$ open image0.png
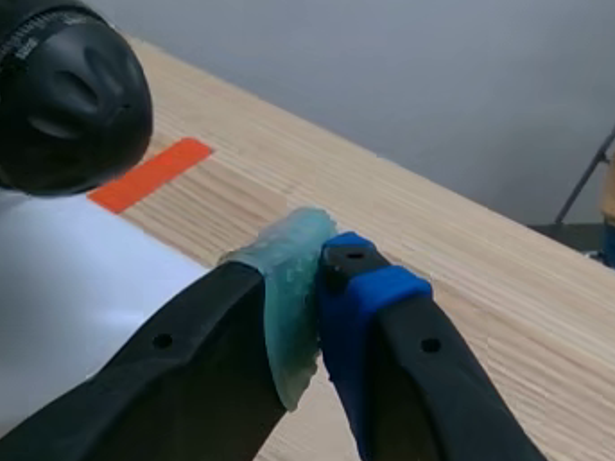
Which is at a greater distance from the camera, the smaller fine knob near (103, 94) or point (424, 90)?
point (424, 90)
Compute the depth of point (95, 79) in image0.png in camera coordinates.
roughly 175mm
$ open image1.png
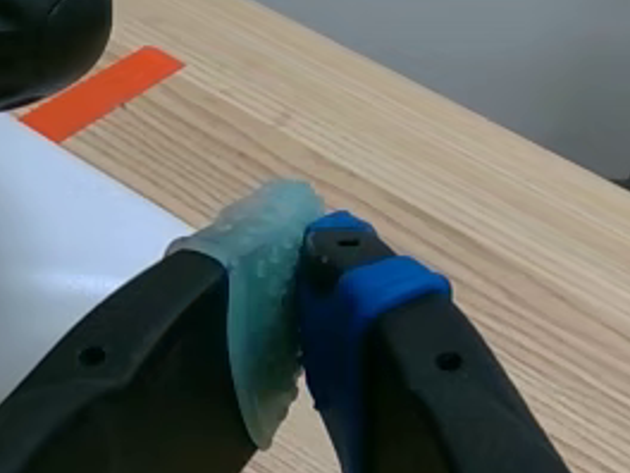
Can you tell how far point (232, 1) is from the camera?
roughly 452mm
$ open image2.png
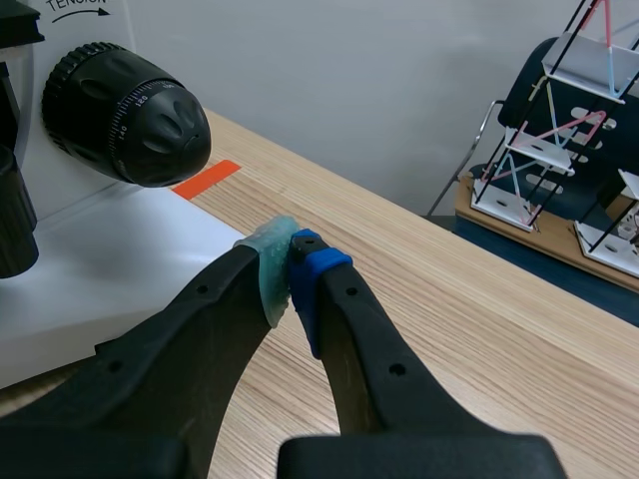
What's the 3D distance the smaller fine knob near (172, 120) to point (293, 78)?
roughly 1030mm
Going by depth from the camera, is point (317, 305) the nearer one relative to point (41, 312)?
yes
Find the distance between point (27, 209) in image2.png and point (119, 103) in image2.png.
roughly 54mm
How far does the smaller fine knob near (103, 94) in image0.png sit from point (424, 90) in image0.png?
roughly 1130mm
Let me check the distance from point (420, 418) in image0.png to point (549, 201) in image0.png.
roughly 1352mm
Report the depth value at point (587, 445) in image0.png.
roughly 281mm
